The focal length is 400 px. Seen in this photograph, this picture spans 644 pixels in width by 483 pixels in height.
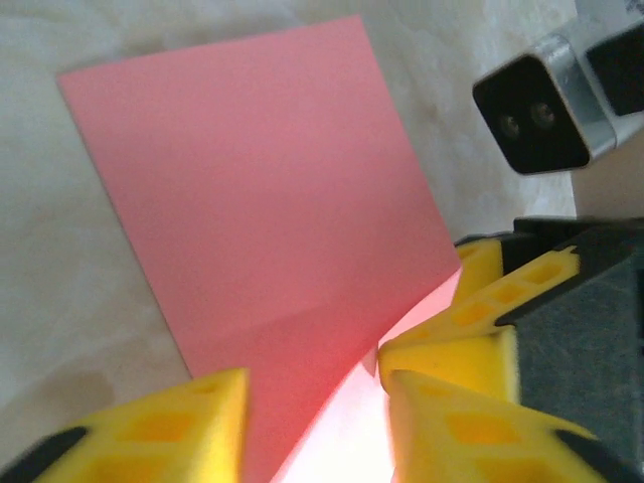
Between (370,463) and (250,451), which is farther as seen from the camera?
(370,463)

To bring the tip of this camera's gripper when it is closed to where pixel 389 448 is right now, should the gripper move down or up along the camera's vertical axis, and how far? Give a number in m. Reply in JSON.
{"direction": "down", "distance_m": 0.051}

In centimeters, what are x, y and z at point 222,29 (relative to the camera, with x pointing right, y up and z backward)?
(-3.2, 7.4, -13.5)

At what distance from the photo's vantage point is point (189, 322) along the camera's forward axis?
0.116 m

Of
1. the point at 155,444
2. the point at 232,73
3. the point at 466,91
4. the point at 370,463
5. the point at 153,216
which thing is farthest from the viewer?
the point at 466,91

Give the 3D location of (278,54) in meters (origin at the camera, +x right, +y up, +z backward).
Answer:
(-0.014, 0.073, -0.150)

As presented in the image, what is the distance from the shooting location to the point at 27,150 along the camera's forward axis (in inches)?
3.72

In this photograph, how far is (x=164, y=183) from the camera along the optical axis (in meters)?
0.116

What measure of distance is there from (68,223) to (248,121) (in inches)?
2.63

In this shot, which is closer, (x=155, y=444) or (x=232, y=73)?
(x=155, y=444)

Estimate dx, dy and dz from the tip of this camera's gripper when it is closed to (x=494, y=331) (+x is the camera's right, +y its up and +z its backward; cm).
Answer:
(4.3, 1.3, -0.2)

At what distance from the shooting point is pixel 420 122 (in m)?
0.210

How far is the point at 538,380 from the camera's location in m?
0.096

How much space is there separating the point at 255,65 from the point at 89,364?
110 mm

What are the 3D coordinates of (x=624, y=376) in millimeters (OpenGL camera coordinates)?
(78, -33, -99)

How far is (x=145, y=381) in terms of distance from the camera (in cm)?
10.6

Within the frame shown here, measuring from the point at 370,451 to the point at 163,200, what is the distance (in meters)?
0.124

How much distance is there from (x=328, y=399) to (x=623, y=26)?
14.7cm

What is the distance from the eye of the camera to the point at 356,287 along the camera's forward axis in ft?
0.535

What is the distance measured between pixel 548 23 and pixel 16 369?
0.491m

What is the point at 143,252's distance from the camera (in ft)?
0.359

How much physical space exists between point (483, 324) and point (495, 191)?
0.185 metres

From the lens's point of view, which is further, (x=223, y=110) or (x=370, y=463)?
(x=370, y=463)

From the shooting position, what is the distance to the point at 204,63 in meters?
0.129

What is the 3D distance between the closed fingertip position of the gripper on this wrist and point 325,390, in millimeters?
56

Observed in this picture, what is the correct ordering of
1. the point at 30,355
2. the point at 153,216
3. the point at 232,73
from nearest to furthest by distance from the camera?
the point at 30,355, the point at 153,216, the point at 232,73

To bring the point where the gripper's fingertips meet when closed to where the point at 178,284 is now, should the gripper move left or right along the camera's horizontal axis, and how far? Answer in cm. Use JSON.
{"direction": "left", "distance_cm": 4.1}
